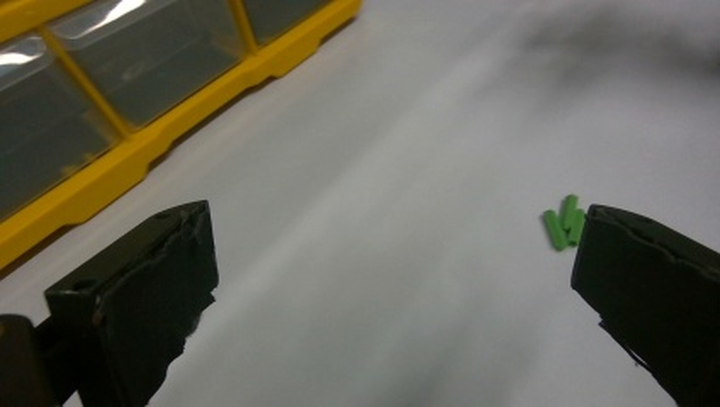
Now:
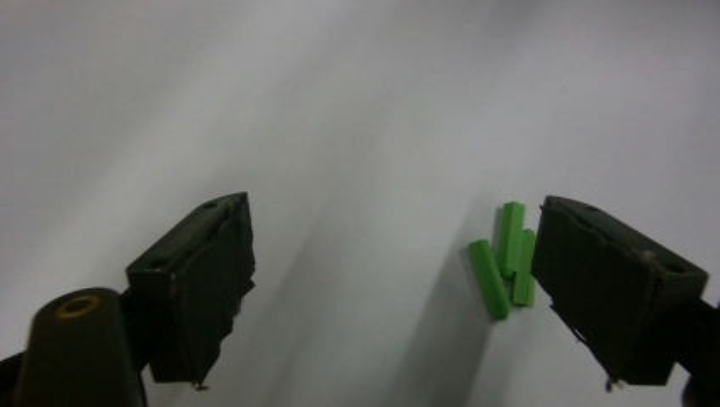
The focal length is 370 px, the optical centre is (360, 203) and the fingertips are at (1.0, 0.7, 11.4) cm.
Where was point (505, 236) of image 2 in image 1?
[565, 211]
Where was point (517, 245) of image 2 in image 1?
[572, 214]
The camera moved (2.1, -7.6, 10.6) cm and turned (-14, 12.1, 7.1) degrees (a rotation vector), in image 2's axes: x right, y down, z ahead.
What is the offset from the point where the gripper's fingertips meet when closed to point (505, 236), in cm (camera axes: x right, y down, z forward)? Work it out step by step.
Match in image 1: (565, 211)
Lens distortion: small
Without the rotation = (565, 211) rotated by (14, -12.1, -7.1) degrees = (471, 103)
Parallax in y = 103 - 236 = -133 px
Pixels from centre = 103 - 203 = -100 px
Depth = (focal length * move down - pixels from centre * move ahead) / parallax = (370 * (-7.6) - (-100) * 10.6) / (-133) = (-2812 - (-1060)) / (-133) = -1752 / (-133) = 13.2 cm
Right of the camera = (x - centre x) * depth / focal length = (505 - 360) * 13.2 / 370 = 5.2 cm
Down from the camera = (y - centre y) * depth / focal length = (236 - 203) * 13.2 / 370 = 1.2 cm
From the fingertips = (right, down, depth) - fingertips = (5.2, 1.2, 13.2) - (1.0, 0.7, 11.4) = (4.2, 0.5, 1.8) cm
Would the fingertips close on that exact spot? no
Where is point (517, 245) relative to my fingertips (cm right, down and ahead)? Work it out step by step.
Match in image 1: (572, 214)
Lens distortion: small
Without the rotation = (572, 214) rotated by (14, -12.1, -7.1) degrees = (477, 105)
Parallax in y = 105 - 245 = -140 px
Pixels from centre = 105 - 203 = -98 px
Depth = (focal length * move down - pixels from centre * move ahead) / parallax = (370 * (-7.6) - (-98) * 10.6) / (-140) = (-2812 - (-1038.8)) / (-140) = -1773.2 / (-140) = 12.7 cm
Right of the camera = (x - centre x) * depth / focal length = (517 - 360) * 12.7 / 370 = 5.4 cm
Down from the camera = (y - centre y) * depth / focal length = (245 - 203) * 12.7 / 370 = 1.4 cm
From the fingertips = (right, down, depth) - fingertips = (5.4, 1.4, 12.7) - (1.0, 0.7, 11.4) = (4.4, 0.7, 1.3) cm
Would the fingertips close on that exact spot? maybe
